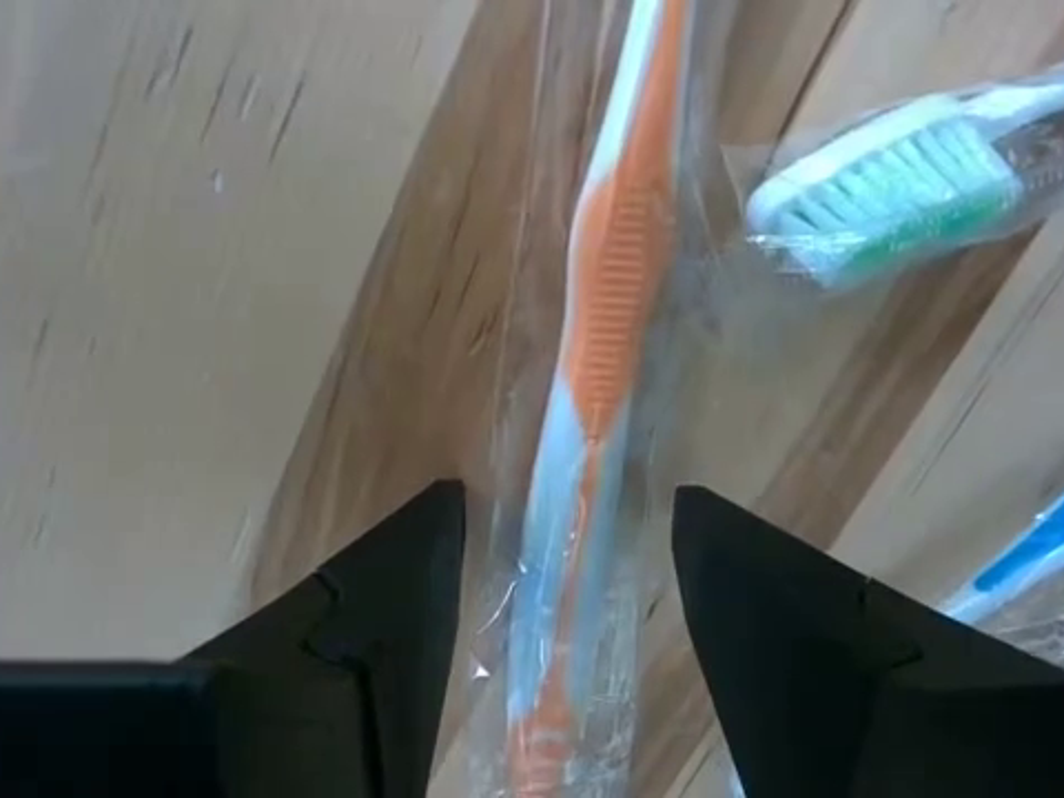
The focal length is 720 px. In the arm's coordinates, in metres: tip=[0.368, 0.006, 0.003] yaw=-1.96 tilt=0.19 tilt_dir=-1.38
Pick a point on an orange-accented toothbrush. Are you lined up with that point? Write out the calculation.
Orange-accented toothbrush: pixel (619, 244)
Going straight down, the gripper lands at: (569, 530)
Gap right in the image ≈ 0.003 m
Gap up in the image ≈ 0.042 m
Image right, in the arm's axes = (cos(yaw), sin(yaw)) = (cos(-1.96), sin(-1.96)) = (-0.379, -0.925)
Image up, in the arm's axes = (-sin(yaw), cos(yaw)) = (0.925, -0.379)
Move = gap right × image right + gap up × image up = 0.003 × (-0.379, -0.925) + 0.042 × (0.925, -0.379) = (0.038, -0.019) m
New position = tip + move = (0.368, 0.006) + (0.038, -0.019) = (0.406, -0.013) m
Distance to move = √(0.038² + (-0.019)²) = 0.042 m
Lined up (within 0.02 m)? 0.042 ≥ 0.02, so no
